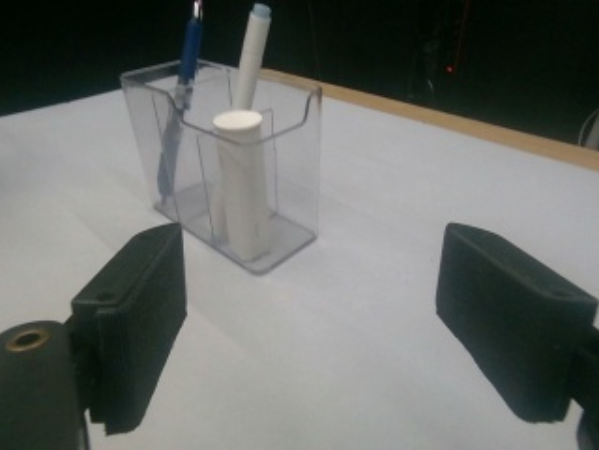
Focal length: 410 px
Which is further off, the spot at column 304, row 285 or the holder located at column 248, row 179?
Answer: For the spot at column 304, row 285 versus the holder located at column 248, row 179, the deeper object is the spot at column 304, row 285.
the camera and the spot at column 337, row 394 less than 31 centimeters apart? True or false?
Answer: True
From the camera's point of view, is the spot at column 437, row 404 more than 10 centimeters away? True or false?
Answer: True
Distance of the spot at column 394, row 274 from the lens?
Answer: The spot at column 394, row 274 sits 25.1 centimeters from the camera.
